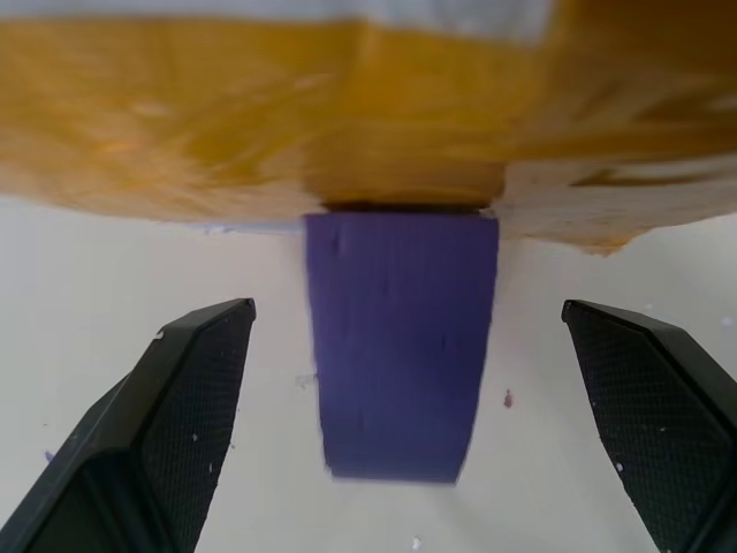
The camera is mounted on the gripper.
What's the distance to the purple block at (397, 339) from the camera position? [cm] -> About 8.0 centimetres.
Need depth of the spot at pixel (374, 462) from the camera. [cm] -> Depth: 9.2 centimetres.
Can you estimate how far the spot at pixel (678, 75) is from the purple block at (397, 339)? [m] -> Straight line: 0.053 metres.
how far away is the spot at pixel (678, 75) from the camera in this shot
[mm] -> I'd estimate 44 millimetres.
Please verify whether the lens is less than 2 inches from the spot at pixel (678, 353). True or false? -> False.
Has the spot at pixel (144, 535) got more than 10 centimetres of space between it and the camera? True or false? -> False.
